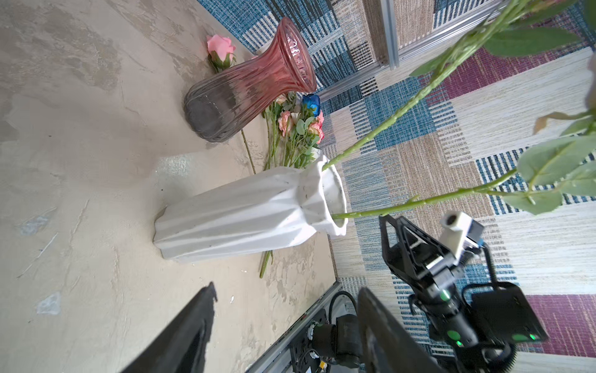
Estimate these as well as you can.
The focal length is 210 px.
The camera is separated from the spot at pixel (72, 65) by 24.7 centimeters.
The camera is separated from the spot at pixel (466, 279) by 62.2 centimeters.
The camera is separated from the spot at pixel (221, 278) by 35.2 centimeters.
